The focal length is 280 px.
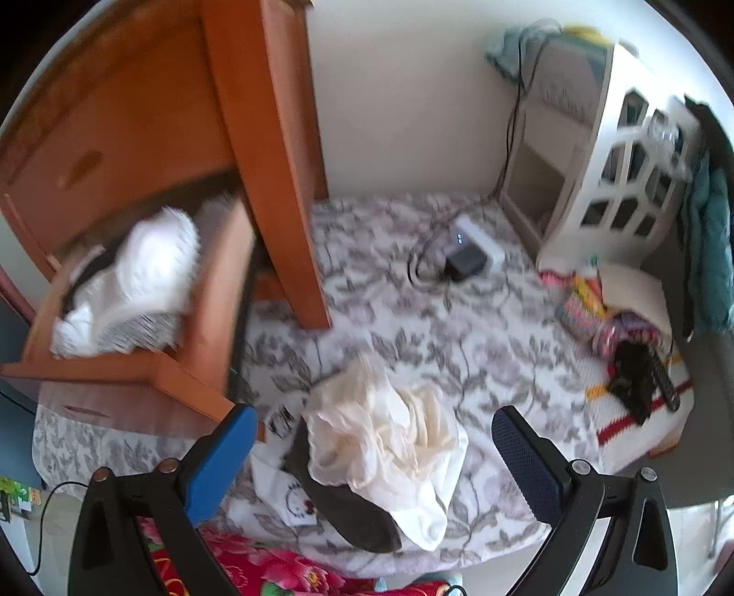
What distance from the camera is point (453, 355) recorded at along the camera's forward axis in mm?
390

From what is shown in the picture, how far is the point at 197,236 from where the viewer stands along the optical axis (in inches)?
8.17

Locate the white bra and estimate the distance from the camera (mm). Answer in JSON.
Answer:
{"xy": [137, 279], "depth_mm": 173}

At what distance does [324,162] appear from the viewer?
1.796ft

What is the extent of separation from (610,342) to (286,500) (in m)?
0.534

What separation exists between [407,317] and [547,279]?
29.1cm

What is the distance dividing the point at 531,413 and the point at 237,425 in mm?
376

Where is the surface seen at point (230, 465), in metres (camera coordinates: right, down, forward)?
(-0.050, 0.051, 0.082)

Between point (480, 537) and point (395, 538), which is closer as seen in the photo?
point (395, 538)

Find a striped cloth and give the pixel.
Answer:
(628, 443)

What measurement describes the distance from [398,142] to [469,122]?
16.7 cm

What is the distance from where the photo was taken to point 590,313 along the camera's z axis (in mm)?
369

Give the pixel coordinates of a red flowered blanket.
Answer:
[275,569]

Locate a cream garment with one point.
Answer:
(380, 435)

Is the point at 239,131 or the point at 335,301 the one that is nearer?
the point at 239,131

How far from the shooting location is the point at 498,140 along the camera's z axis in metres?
0.500

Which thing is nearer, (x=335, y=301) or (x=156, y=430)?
(x=156, y=430)

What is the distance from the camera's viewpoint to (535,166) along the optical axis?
1.709 feet

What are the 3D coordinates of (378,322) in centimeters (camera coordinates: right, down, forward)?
(1.0, 0.2, 42.3)

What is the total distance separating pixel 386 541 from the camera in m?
0.183

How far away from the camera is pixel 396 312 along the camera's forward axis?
431 mm

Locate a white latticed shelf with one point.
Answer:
(629, 151)
